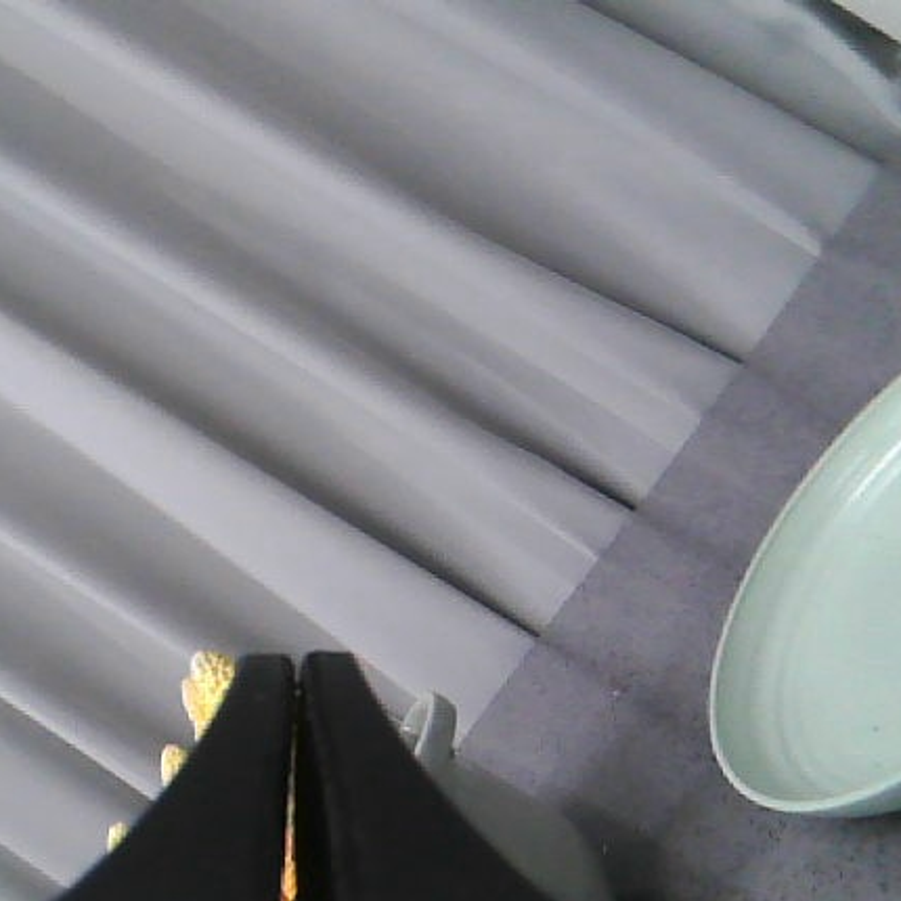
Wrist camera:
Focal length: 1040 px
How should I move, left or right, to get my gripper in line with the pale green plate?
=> right
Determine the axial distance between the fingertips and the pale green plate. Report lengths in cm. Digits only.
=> 22.2
